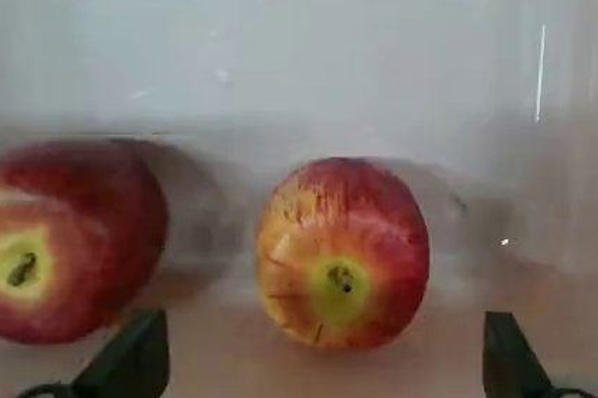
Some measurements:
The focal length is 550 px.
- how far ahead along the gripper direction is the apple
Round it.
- 3 cm
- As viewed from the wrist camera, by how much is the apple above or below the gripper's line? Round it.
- 1 cm up
